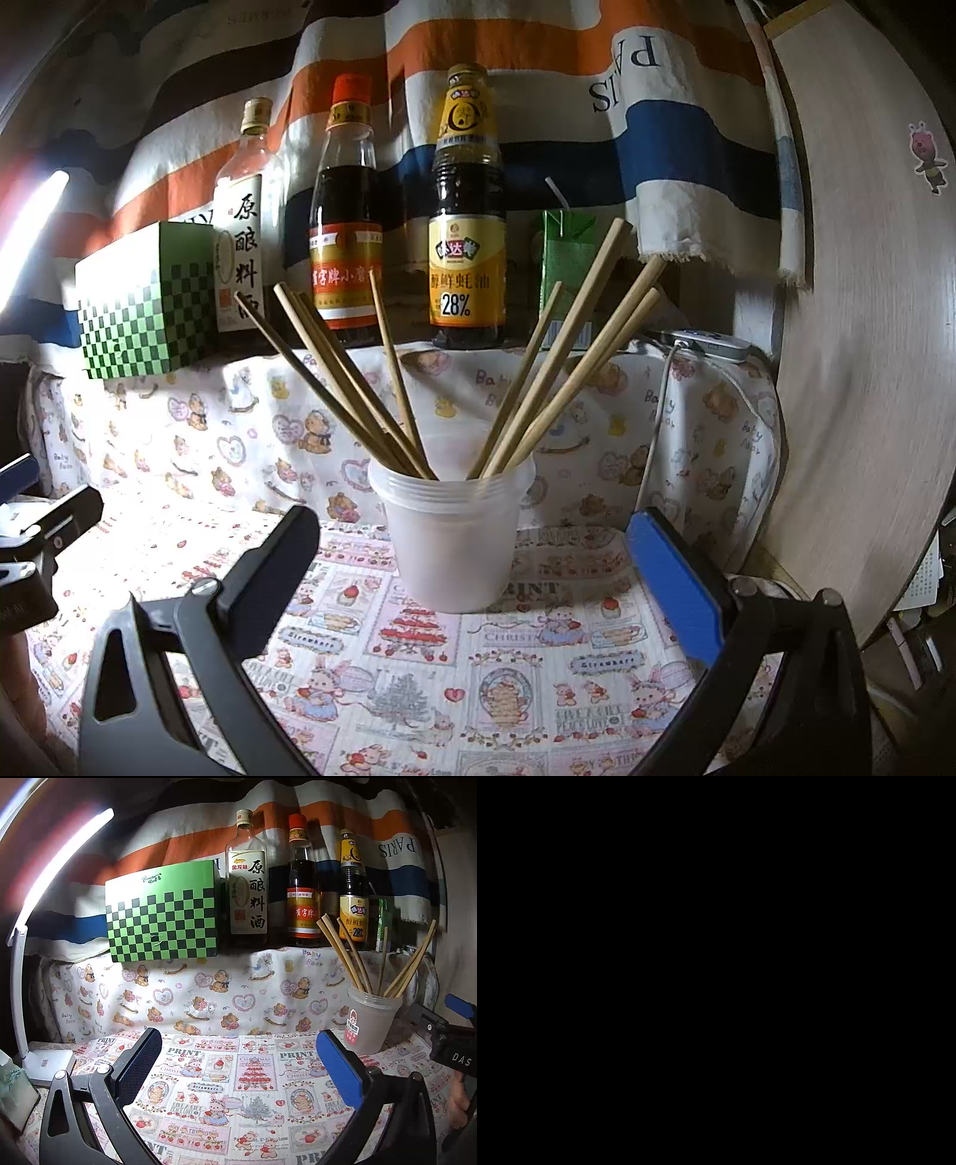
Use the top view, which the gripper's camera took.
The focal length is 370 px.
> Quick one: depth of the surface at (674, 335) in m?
roughly 0.28 m
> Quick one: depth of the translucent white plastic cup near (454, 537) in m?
roughly 0.18 m
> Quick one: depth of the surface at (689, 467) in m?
roughly 0.26 m
